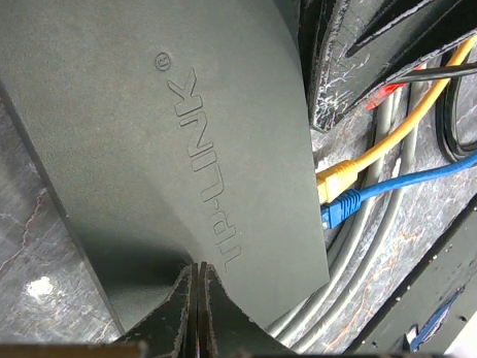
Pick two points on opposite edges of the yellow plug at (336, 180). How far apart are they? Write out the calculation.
Real size ≈ 1.4 cm
Opposite edges: (329, 167), (342, 192)
Size in pixels = √((342 − 329)² + (192 − 167)²) = 28 px
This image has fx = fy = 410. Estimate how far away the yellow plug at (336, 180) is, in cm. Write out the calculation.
Distance = focal length × real size ÷ size in pixels = 410 × 1.4 ÷ 28 = 20.5 cm
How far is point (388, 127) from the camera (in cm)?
21.7
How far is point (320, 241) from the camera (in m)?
0.187
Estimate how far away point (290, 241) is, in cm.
17.7
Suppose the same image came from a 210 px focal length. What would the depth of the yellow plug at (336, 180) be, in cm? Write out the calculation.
Distance = focal length × real size ÷ size in pixels = 210 × 1.4 ÷ 28 = 10.5 cm
